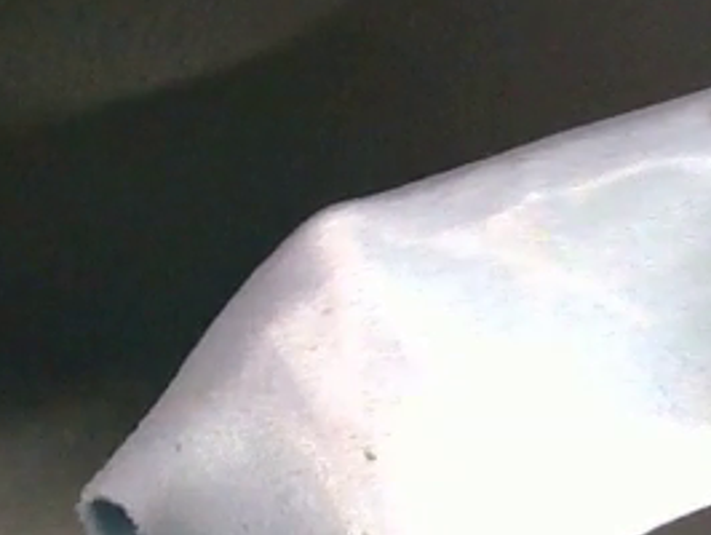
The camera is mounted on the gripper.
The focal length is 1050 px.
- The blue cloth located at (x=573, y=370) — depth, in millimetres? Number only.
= 128
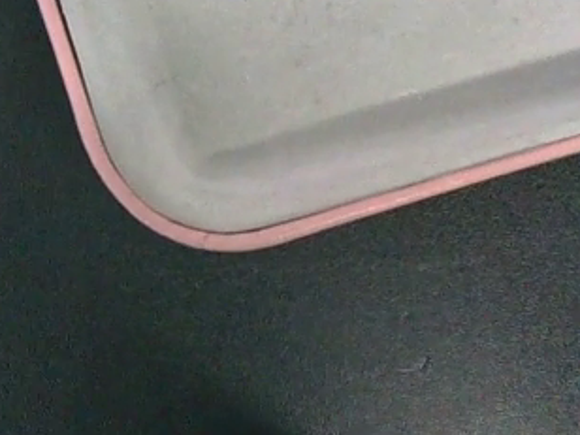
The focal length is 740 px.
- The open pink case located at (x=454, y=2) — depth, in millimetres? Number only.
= 93
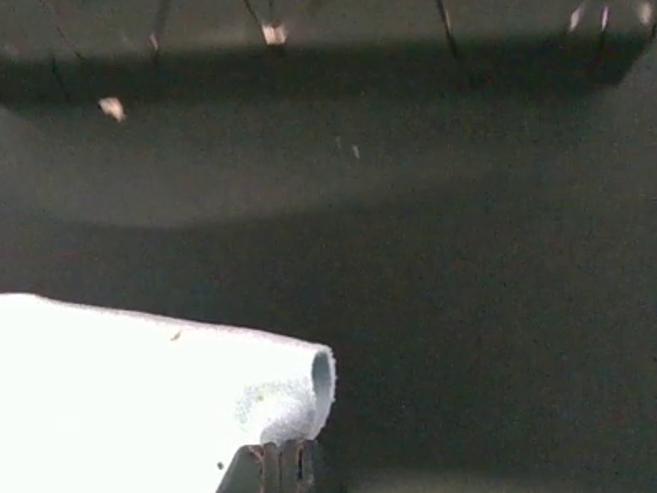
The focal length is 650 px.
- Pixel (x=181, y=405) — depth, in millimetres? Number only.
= 108
